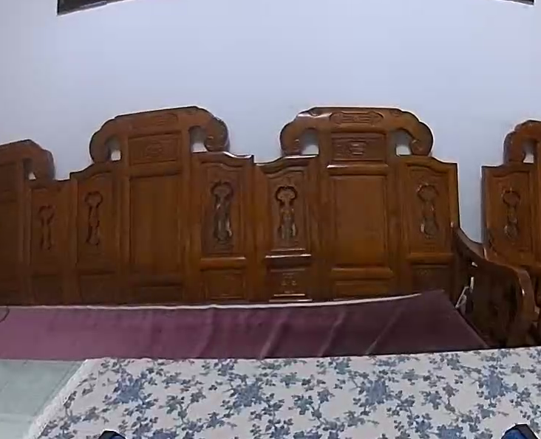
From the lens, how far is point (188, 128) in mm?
1575

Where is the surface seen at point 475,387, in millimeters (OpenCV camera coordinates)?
(378, 302, 733)

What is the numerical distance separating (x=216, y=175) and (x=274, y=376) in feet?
2.94

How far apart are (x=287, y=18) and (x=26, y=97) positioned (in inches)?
41.65

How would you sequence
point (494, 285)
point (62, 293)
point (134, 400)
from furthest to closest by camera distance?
point (62, 293) > point (494, 285) > point (134, 400)

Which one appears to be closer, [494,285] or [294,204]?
[494,285]

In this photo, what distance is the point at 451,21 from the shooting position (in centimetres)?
146.3

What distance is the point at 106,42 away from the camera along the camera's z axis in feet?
5.17

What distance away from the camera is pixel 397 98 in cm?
152.9

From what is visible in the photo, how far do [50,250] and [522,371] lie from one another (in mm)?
1608

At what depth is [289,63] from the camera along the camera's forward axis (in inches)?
60.76

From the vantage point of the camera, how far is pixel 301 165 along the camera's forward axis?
5.111 ft

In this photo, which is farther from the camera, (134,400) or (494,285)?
(494,285)

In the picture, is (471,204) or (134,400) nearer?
(134,400)

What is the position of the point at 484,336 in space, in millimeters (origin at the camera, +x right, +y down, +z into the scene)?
(600, 315, 1142)

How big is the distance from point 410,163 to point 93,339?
1.19 m

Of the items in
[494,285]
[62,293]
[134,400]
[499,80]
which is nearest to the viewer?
[134,400]

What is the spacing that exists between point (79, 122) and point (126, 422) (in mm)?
1284

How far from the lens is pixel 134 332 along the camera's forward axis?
51.42 inches

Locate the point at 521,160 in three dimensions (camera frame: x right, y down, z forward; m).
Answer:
(0.911, -0.254, 1.494)

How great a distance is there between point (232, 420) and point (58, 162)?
53.79 inches

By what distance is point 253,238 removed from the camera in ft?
5.10

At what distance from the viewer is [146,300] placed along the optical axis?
156.0cm
